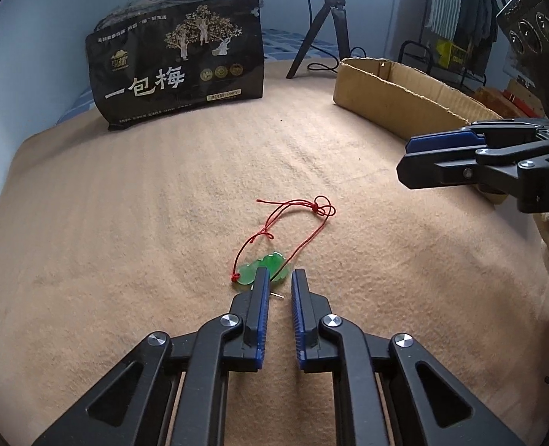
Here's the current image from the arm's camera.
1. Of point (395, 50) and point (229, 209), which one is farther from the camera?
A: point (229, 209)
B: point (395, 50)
B
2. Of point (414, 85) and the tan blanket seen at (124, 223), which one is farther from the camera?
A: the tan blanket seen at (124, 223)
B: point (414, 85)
B
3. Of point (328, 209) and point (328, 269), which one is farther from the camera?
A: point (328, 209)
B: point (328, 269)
A
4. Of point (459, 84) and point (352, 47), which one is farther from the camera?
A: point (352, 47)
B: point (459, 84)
B
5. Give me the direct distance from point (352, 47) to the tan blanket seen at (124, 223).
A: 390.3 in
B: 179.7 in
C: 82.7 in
C
